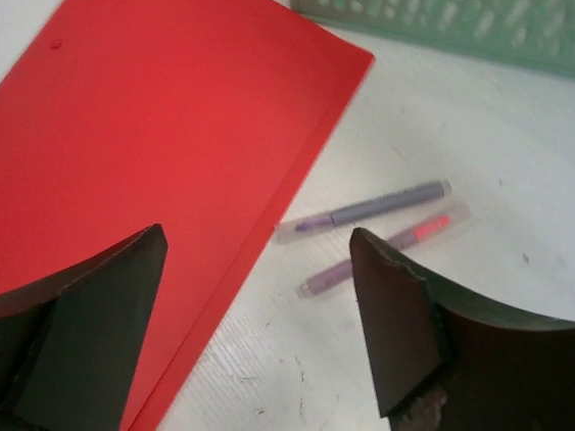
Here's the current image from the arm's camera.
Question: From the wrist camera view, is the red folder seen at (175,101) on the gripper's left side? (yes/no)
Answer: Yes

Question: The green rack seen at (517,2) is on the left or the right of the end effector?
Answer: Right

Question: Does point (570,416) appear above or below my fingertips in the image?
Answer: Below

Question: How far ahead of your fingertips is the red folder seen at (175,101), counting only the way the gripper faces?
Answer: About 6.2 inches

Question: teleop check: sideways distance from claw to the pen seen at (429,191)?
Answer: 4.3 inches to the right

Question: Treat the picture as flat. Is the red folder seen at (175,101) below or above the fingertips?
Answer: Above

